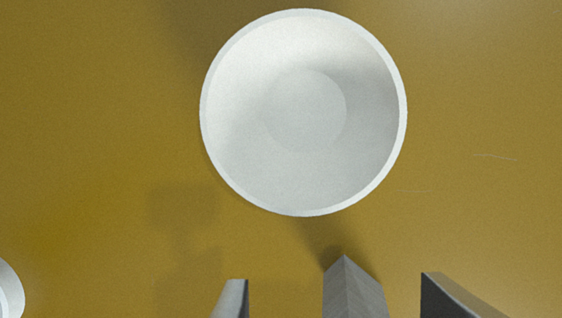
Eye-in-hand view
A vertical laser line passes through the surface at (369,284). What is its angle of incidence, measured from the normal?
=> 90°
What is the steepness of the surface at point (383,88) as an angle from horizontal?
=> 61°
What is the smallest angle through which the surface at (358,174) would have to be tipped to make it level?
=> 60°
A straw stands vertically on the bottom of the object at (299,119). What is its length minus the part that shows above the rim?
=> 4.2 centimetres
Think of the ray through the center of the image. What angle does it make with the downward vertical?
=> 16°
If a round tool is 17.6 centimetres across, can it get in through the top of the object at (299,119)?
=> no
